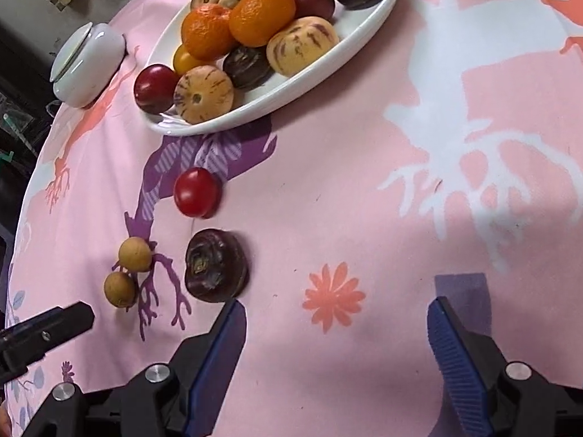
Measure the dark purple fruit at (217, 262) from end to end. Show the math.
Physical size ~ 4.1 cm
Endpoints: (216, 303), (218, 229)
Apparent size = sqrt((218 - 216)**2 + (303 - 229)**2) = 74 px
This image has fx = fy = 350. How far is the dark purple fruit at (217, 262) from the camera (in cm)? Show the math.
Distance = focal length * physical size / apparent size = 350 * 4.1 / 74 = 19.4 cm
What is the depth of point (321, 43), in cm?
18.4
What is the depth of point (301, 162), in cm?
20.3
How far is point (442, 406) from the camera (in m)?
0.130
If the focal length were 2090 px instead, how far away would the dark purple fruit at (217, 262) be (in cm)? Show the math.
Distance = focal length * physical size / apparent size = 2090 * 4.1 / 74 = 115.8 cm
